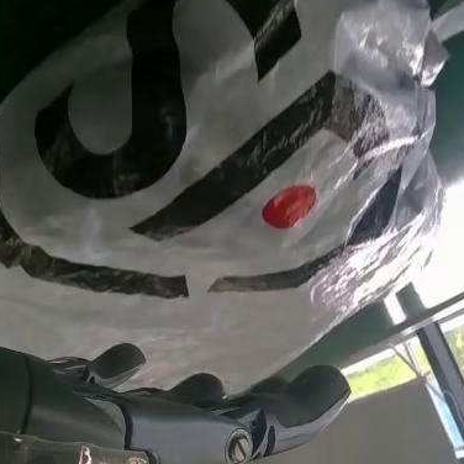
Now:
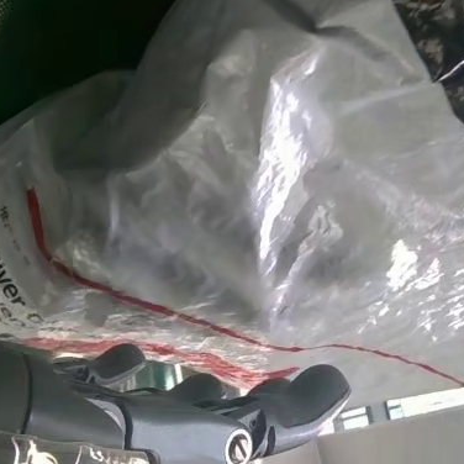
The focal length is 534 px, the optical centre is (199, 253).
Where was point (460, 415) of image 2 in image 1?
[376, 404]
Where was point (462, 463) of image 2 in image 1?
[380, 450]
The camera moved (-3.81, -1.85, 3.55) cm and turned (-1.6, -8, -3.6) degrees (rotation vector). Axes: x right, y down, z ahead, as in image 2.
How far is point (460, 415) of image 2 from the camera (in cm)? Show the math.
In image 1: (376, 404)
Lens distortion: small
Corrected for the turn = (376, 404) rotated by (1.6, 8, 3.6) degrees = (451, 410)
Shift in x = 451 − 460 = -9 px, too small to triangulate
Depth by eye ≈ 275.3 cm
